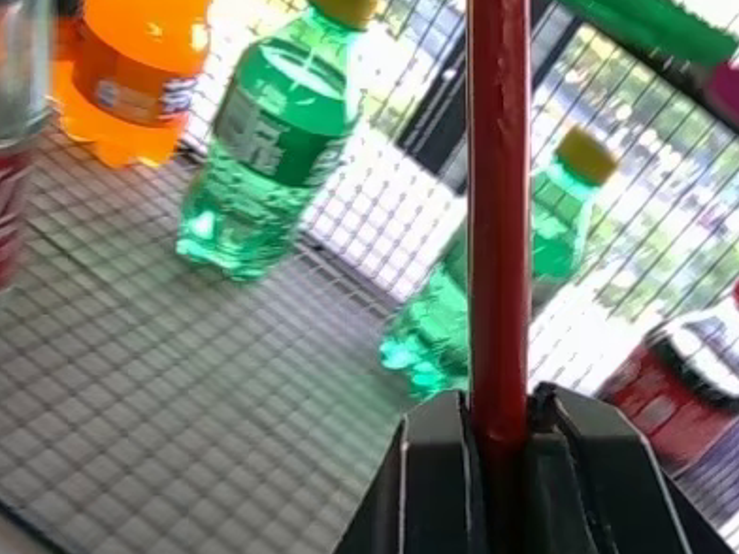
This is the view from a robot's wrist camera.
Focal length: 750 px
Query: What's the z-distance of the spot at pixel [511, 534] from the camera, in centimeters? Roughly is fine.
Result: 8
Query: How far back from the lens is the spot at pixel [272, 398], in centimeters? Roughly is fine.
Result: 34
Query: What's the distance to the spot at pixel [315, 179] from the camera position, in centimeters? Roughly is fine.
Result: 36
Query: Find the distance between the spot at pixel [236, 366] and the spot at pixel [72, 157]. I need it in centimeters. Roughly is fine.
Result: 15
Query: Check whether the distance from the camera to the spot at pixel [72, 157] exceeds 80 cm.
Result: no
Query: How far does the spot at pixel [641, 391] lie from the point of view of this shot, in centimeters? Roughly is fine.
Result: 35
